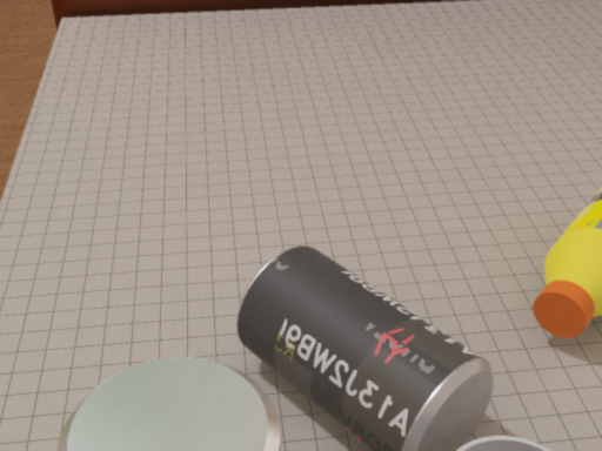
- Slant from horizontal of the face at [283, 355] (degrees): 79
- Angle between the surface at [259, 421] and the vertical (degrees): 90
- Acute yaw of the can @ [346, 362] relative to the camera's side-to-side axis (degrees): 47
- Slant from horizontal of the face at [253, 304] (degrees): 56
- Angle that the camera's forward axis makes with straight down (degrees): 53
